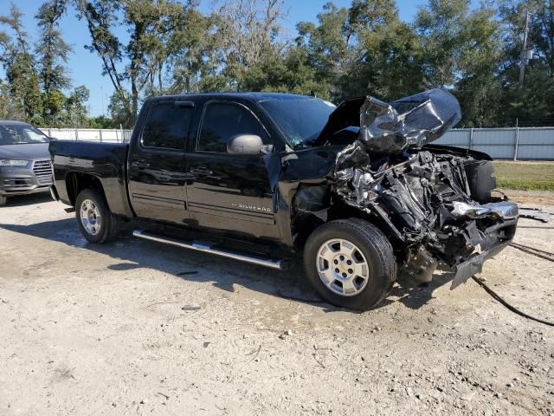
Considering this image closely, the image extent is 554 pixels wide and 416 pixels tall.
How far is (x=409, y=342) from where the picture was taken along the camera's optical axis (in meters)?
3.66

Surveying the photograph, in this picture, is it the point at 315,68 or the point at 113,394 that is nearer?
the point at 113,394

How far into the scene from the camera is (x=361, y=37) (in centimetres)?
3881

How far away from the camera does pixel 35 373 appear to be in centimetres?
340

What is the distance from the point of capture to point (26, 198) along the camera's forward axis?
11320mm

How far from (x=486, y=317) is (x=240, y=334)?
6.77 feet

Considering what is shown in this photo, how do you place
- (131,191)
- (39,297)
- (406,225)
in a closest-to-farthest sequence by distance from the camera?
(406,225) → (39,297) → (131,191)

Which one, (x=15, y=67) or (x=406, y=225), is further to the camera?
(x=15, y=67)

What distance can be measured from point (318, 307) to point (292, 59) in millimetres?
33835

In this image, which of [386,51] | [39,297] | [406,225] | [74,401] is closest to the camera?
[74,401]

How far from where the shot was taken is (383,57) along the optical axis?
33.2m

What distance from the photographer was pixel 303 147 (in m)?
4.64

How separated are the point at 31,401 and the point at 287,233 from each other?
2429 millimetres

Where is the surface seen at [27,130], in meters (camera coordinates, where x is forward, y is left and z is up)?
(11.73, 6.09, 1.89)

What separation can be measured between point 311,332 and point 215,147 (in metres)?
2.22

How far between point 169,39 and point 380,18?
18.5 metres

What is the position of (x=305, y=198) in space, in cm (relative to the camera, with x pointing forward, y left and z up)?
(441, -26, 9)

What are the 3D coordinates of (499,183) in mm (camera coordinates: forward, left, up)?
(11602, -5372, 595)

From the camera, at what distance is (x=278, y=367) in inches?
133

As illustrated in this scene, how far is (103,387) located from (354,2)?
145 ft

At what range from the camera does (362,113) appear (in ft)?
13.8

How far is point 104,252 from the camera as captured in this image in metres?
6.41
